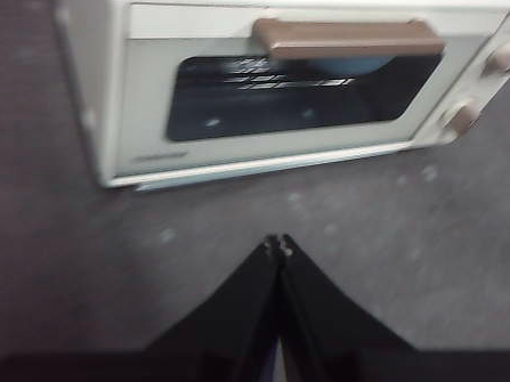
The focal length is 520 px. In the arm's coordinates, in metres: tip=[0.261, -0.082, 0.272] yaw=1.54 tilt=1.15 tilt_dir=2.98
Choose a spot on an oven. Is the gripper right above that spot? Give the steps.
Oven: at (304, 23)
Going straight down, the gripper lands: below the image
Error right in the image ≈ 0.033 m
Error up in the image ≈ 0.218 m
Image right, in the arm's axes = (cos(yaw), sin(yaw)) = (cos(1.54), sin(1.54)) = (0.031, 1.000)
Image up, in the arm's axes = (-sin(yaw), cos(yaw)) = (-1.000, 0.031)
Move = error right * image right + error up * image up = 0.033 * (0.031, 1.000) + 0.218 * (-1.000, 0.031) = (-0.217, 0.040) m
New position = tip + move = (0.261, -0.082) + (-0.217, 0.040) = (0.044, -0.042) m
Distance to move = sqrt((-0.217)^2 + 0.040^2) = 0.221 m
Lined up (within 0.02 m)? 0.221 >= 0.02, so no
